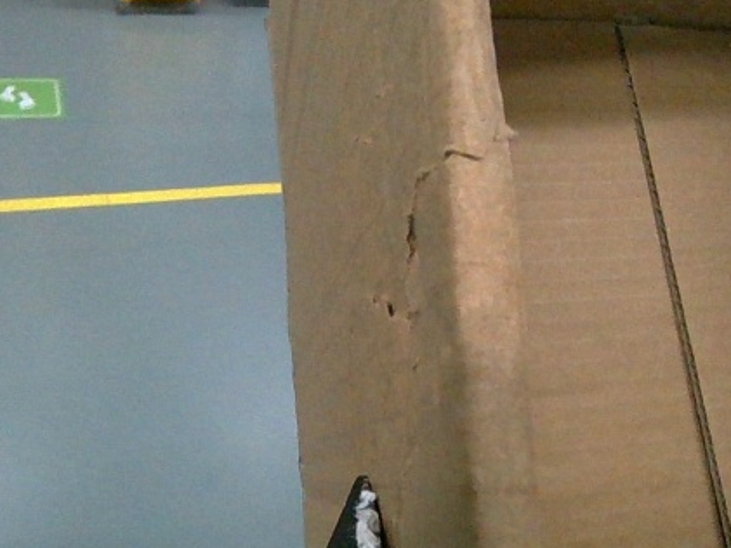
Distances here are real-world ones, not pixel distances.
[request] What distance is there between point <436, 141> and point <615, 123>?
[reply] 25.9 cm
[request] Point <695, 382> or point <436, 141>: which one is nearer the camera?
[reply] Point <436, 141>
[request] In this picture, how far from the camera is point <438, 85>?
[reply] 7.1 cm
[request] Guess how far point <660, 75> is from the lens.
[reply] 31.8 cm
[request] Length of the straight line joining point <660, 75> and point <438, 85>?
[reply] 28.3 cm
